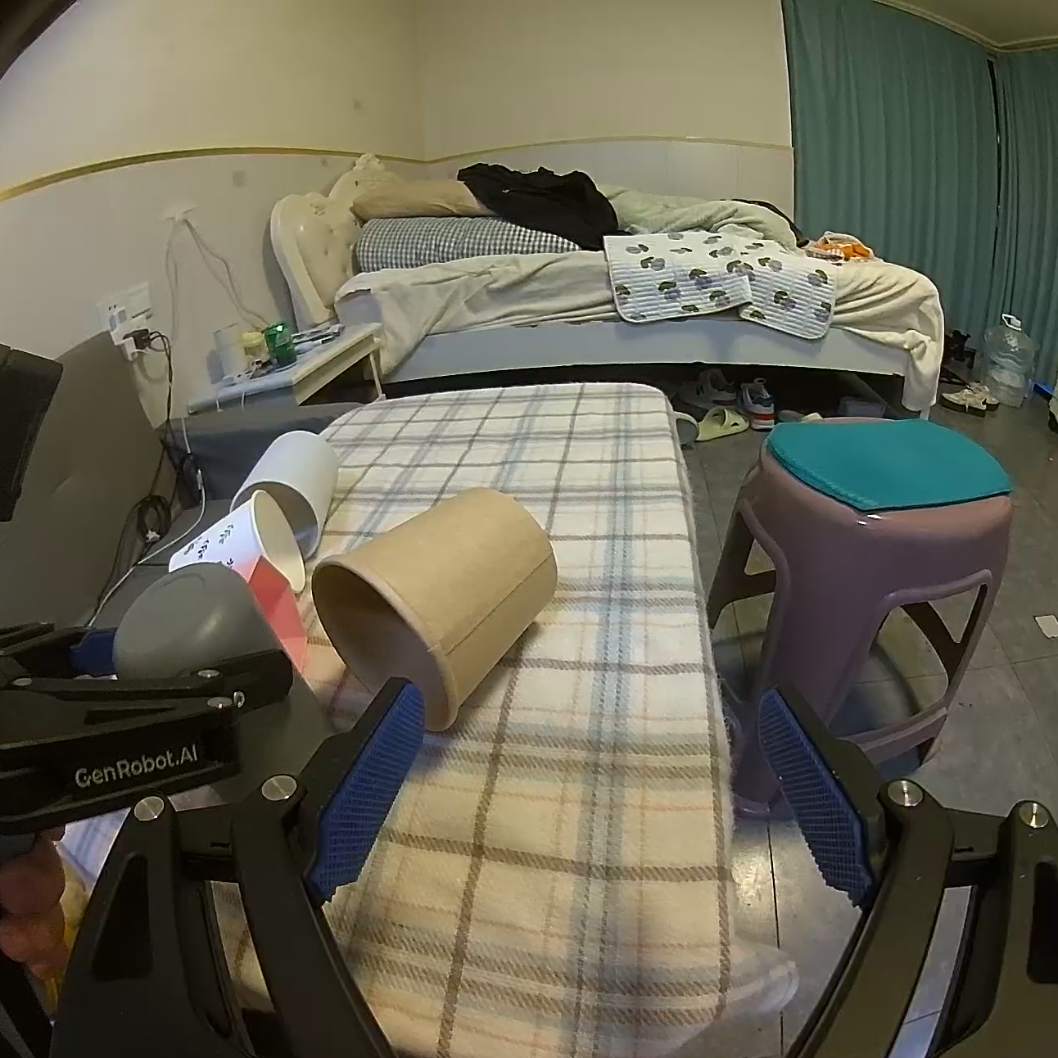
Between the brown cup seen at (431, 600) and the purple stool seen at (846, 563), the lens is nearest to the brown cup.
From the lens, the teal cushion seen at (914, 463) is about 18.3 in away.
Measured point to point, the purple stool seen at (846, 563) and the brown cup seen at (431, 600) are 15.2 in apart.
